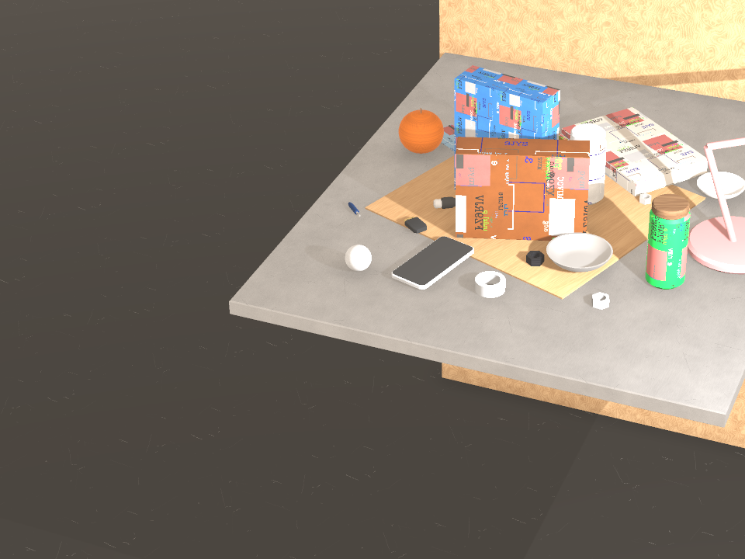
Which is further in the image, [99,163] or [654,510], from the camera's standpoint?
[99,163]

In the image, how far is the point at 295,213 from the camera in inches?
178.54

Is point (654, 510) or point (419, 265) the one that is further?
point (654, 510)

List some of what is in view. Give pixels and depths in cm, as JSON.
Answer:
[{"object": "book", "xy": [644, 152], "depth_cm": 305.8}, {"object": "ball", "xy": [358, 258], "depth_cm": 279.3}]

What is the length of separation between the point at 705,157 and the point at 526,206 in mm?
394

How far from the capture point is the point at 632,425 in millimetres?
3765

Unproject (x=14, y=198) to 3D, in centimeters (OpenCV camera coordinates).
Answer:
(-95.6, -21.6, 464.1)

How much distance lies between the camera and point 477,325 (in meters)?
2.685

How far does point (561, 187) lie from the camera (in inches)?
110.87

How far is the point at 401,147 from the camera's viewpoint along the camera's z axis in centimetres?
315.8

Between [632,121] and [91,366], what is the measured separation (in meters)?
1.484

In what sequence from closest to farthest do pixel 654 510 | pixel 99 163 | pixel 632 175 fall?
pixel 632 175, pixel 654 510, pixel 99 163

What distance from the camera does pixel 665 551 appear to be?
11.264ft

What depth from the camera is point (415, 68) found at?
5.208 metres

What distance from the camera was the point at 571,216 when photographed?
9.331ft

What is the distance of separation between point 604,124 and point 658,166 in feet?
0.568

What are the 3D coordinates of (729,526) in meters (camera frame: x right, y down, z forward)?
(0.716, 0.494, 3.490)

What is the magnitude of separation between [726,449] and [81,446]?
1.383m
